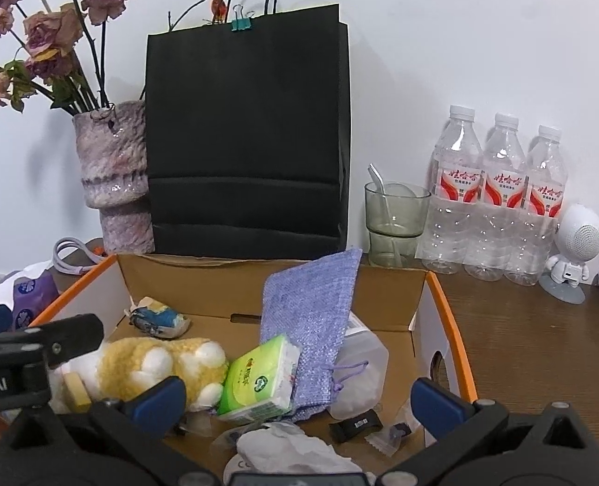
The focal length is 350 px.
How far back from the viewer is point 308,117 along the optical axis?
0.347 metres

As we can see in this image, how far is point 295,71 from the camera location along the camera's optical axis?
0.335 metres

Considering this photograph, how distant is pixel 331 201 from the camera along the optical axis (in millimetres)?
373

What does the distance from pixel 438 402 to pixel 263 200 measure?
327 mm

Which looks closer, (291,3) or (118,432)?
(118,432)

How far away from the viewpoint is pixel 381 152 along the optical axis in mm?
456

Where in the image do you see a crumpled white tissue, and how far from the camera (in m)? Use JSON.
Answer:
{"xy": [294, 446], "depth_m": 0.152}

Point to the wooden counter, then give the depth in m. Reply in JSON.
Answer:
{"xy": [554, 358], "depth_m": 0.275}

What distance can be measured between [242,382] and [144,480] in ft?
0.567

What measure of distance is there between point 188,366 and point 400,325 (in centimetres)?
20.5

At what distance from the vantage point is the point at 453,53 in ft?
1.226

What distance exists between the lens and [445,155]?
388 millimetres

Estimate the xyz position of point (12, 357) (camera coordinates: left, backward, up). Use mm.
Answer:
(100, -84, -35)

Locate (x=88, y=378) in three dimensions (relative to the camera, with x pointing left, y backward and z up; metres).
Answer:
(0.140, -0.184, -0.084)

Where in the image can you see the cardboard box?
[449,307]

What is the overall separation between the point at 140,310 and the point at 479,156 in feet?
1.394

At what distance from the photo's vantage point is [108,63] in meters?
0.478

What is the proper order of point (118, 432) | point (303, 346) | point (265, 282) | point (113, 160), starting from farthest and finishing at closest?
point (113, 160), point (265, 282), point (303, 346), point (118, 432)

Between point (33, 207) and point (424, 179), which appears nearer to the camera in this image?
point (424, 179)

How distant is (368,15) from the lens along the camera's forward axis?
381 mm
